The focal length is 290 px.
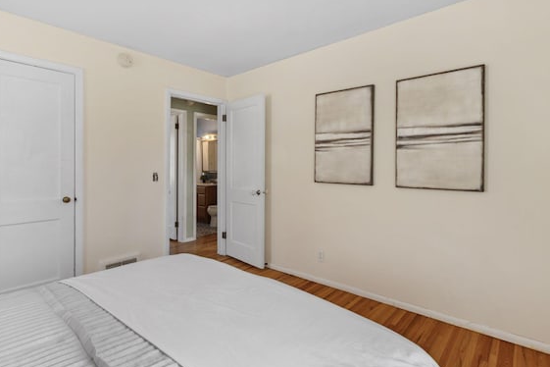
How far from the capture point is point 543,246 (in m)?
1.89

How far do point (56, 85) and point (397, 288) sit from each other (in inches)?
137

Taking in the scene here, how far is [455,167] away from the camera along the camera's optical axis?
216 centimetres

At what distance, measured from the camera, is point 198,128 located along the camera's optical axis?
7161 mm

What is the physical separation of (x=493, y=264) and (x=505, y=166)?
2.30 ft

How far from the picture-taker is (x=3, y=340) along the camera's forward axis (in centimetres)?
107

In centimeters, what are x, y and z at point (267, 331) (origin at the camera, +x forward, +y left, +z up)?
(110, 3, -54)

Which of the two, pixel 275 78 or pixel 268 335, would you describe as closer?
pixel 268 335

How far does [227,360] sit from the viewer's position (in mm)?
938

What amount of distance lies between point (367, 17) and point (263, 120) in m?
1.52

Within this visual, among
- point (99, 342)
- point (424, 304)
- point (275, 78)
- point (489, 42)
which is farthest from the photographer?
point (275, 78)

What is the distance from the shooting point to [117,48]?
2977 millimetres

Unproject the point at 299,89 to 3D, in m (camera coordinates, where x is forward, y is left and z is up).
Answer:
(3.18, -0.27, 1.03)

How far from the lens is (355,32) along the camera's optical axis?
265 centimetres

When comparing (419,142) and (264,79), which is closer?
(419,142)

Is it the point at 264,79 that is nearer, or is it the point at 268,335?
the point at 268,335

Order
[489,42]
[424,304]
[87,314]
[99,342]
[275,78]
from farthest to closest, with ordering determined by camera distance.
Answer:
[275,78], [424,304], [489,42], [87,314], [99,342]

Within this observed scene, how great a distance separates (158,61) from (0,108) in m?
1.48

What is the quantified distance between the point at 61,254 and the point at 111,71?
70.8 inches

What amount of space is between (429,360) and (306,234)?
2198 millimetres

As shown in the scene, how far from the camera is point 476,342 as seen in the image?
2.01m

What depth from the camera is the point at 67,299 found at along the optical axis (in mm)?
1385

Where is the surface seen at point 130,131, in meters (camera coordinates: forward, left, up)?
(3.10, 1.50, 0.55)
